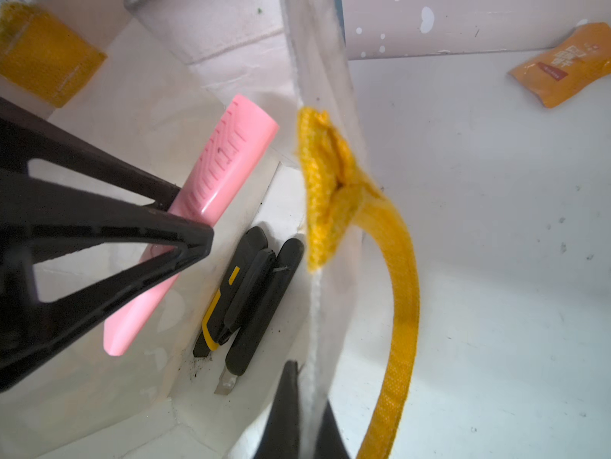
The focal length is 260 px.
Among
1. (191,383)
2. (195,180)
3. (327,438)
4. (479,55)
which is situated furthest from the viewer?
(479,55)

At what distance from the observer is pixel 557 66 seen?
0.917ft

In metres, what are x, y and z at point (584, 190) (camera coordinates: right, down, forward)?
(0.259, -0.034, 0.247)

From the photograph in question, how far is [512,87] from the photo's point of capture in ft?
0.98

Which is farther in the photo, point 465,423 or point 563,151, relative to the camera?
point 563,151

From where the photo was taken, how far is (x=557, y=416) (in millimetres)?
204

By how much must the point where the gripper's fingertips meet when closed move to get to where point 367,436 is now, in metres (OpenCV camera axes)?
(0.027, 0.027, 0.009)

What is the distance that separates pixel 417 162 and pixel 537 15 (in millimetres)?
229

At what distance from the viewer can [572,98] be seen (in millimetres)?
276

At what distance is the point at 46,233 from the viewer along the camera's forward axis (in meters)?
0.06

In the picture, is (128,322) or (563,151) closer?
(128,322)

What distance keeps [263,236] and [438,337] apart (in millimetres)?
201

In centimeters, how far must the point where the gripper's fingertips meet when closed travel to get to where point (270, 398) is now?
20.2

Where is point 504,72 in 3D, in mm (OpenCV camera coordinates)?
(233, -172, 308)

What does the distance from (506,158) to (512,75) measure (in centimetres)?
10.2

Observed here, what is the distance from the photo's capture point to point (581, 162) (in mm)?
255

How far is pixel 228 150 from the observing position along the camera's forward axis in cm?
10.9

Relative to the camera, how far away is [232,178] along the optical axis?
10.9 cm

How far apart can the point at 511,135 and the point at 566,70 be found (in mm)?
80

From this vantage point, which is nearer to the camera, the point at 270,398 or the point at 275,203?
the point at 270,398

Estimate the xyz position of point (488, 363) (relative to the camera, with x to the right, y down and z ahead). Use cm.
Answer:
(15.6, 10.6, 22.5)

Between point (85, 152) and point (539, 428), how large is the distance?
330 mm

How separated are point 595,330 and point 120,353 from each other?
13.11 inches

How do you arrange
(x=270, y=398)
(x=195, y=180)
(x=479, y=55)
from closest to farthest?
(x=195, y=180)
(x=270, y=398)
(x=479, y=55)

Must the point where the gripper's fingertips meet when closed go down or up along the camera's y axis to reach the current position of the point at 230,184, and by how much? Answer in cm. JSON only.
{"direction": "up", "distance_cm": 6.8}

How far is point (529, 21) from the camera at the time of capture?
323 millimetres

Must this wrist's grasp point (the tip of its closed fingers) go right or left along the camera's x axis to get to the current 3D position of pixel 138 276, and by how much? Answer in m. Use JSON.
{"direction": "left", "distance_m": 0.058}
